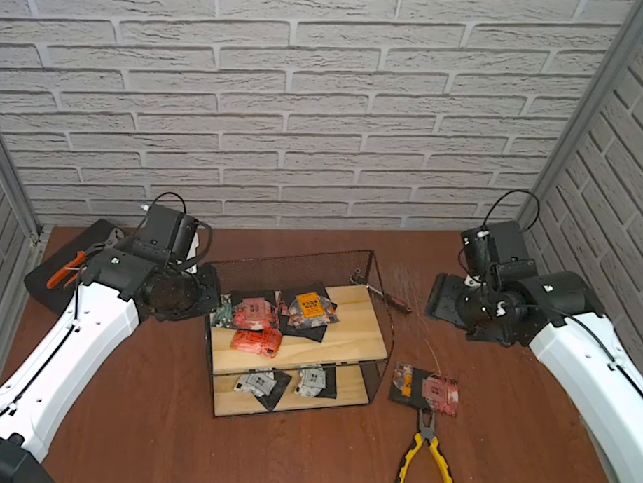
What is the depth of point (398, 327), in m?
1.048
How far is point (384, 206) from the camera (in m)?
1.220
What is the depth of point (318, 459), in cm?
88.5
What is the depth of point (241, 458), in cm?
89.0
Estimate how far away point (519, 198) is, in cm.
118.6
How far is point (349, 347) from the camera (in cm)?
83.5
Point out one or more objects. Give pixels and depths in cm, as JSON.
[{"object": "yellow black pliers", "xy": [426, 418], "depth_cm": 92.3}]
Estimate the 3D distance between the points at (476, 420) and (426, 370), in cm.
12.4
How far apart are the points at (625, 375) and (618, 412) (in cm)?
3.9
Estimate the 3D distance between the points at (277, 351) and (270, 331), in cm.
4.1
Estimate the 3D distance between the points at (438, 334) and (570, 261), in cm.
32.2
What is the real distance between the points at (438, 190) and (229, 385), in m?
0.668
